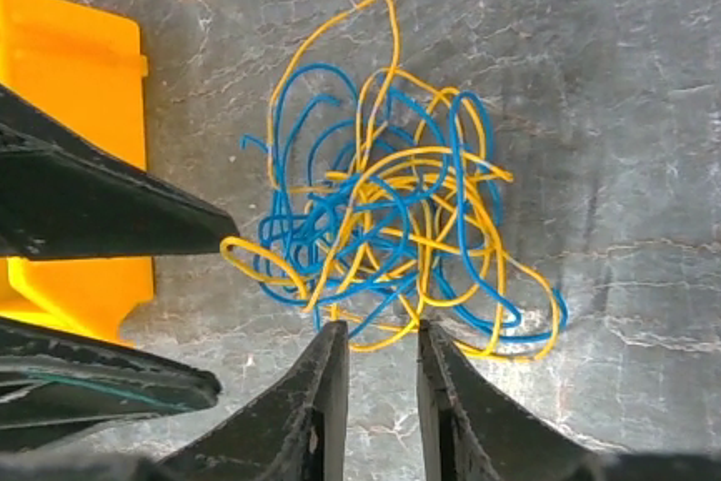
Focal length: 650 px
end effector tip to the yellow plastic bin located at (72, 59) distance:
23.5 cm
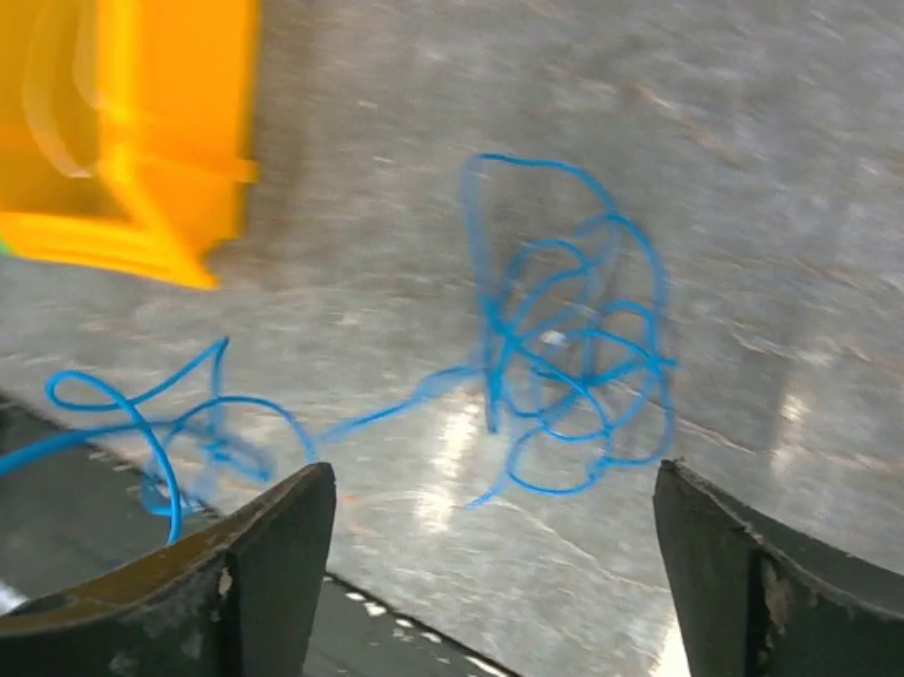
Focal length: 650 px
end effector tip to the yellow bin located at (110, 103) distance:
21.0 cm
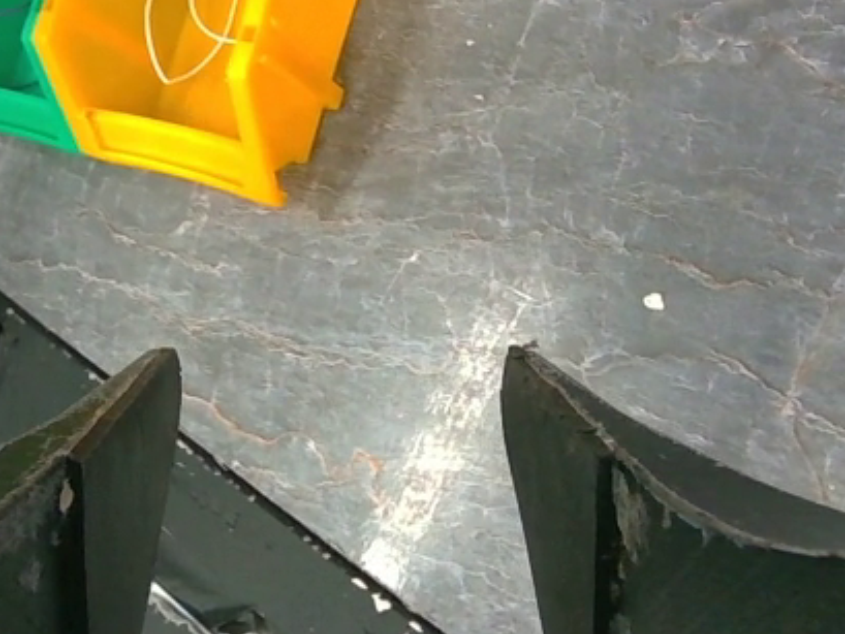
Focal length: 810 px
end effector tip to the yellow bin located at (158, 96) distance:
30.6 cm
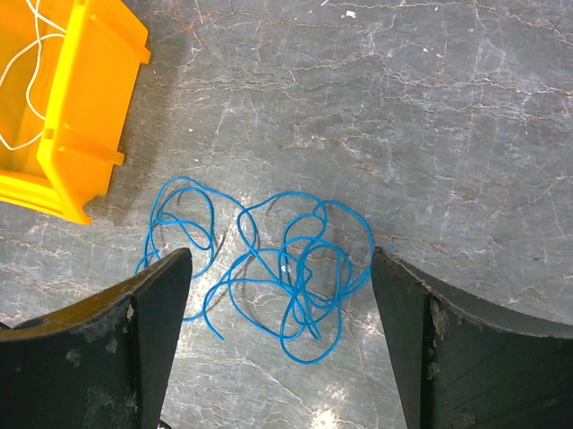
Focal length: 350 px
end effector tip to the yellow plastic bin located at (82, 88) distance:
19.5 cm
